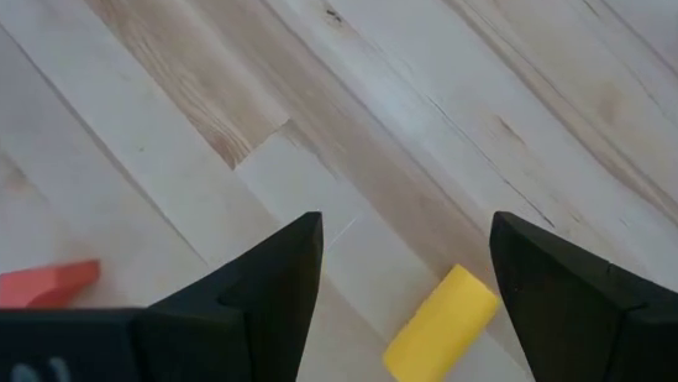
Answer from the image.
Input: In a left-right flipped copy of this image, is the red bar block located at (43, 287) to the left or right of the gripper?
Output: Right
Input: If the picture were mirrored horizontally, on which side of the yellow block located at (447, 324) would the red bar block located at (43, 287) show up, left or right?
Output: Right
